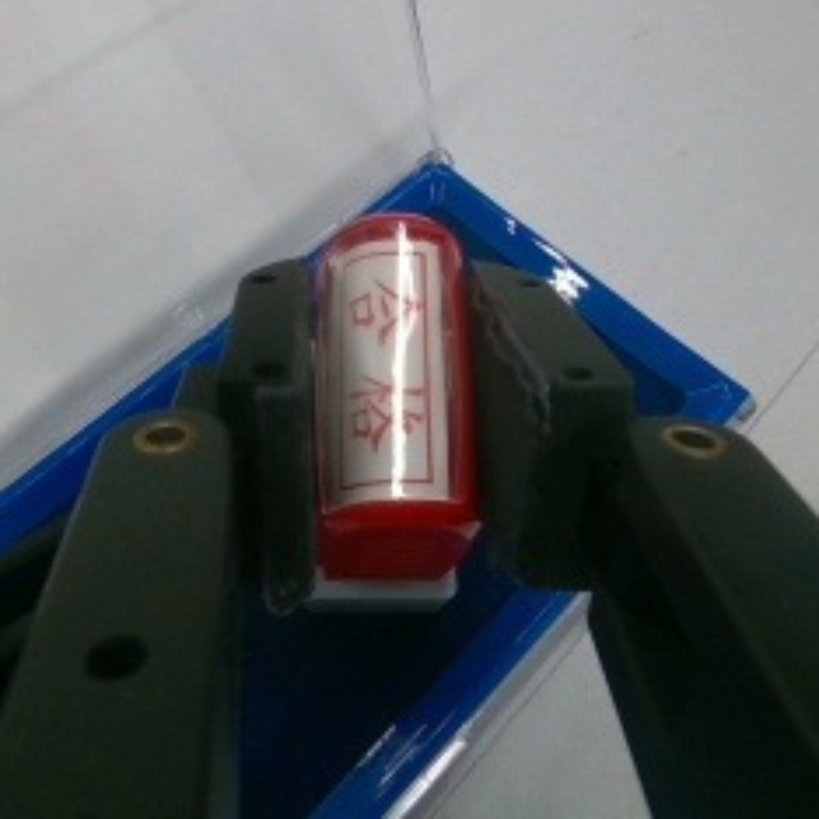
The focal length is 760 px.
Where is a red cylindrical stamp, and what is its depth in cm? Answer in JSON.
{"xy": [393, 449], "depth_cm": 9.6}
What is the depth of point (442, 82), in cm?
20.6
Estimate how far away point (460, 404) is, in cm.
10.1
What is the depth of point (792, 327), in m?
0.17
